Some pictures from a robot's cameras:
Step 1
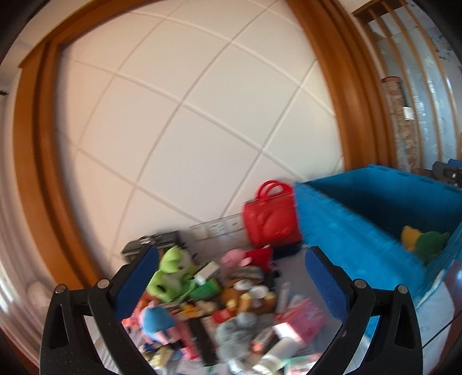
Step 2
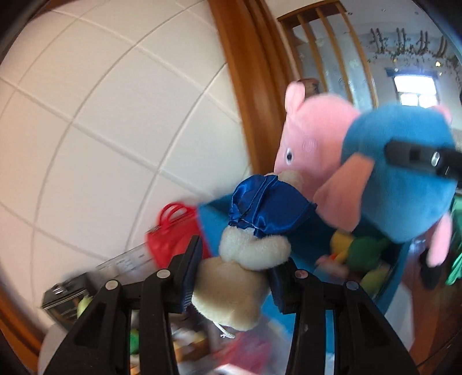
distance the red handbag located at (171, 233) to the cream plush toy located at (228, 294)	53.9cm
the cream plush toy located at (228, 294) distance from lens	8.6cm
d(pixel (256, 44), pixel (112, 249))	118.1cm
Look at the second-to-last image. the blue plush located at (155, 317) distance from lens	32.4cm
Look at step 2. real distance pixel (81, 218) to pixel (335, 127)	73.6cm
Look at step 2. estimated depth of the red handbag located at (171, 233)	57.8cm
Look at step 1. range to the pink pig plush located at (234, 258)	62.2cm
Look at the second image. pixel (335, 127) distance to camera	10.8cm
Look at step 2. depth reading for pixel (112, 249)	56.0cm
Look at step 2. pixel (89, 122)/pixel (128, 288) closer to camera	Pixel (128, 288)
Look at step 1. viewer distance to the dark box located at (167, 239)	71.1cm
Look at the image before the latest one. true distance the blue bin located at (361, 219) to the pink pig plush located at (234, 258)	46.7cm
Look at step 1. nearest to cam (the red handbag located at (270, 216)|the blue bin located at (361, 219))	The blue bin
